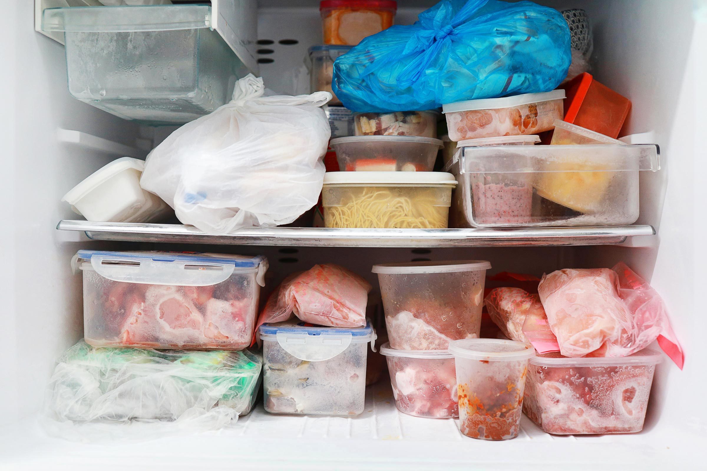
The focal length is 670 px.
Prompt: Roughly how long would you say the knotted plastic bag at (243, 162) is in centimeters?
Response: approx. 20 centimetres

